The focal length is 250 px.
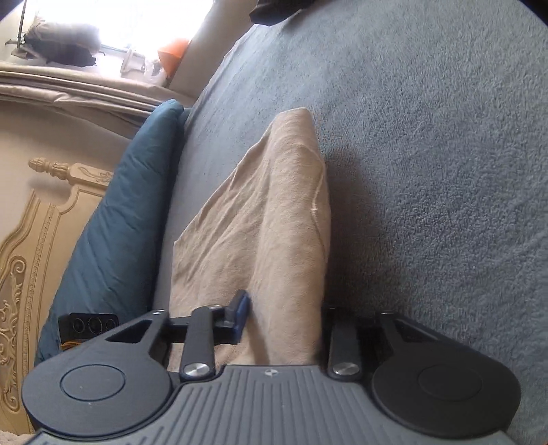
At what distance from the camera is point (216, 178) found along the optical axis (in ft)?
1.296

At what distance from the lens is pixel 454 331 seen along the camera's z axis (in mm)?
89

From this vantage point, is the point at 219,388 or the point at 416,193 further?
the point at 416,193

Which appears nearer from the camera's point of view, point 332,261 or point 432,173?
point 432,173

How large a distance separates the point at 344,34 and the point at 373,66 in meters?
0.087

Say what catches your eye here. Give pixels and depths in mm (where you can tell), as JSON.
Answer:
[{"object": "beige twill garment", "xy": [260, 212]}, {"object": "carved cream headboard", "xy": [38, 260]}, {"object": "teal pillow", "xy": [116, 223], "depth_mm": 602}]

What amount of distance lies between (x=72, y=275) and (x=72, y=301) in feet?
0.324

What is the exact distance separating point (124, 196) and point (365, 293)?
27.14 inches

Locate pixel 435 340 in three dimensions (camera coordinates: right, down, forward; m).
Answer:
(0.051, 0.033, 0.062)

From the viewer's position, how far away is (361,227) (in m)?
0.150

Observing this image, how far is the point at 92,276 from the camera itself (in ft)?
1.827

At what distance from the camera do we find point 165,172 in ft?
2.189

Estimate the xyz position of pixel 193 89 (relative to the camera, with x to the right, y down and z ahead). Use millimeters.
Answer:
(-487, -905, 1358)

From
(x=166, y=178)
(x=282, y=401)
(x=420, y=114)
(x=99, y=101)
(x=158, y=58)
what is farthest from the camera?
(x=158, y=58)

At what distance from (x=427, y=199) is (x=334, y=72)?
0.165 meters

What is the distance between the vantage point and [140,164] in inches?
25.24

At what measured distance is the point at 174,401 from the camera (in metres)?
0.045

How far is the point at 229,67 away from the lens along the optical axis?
22.23 inches
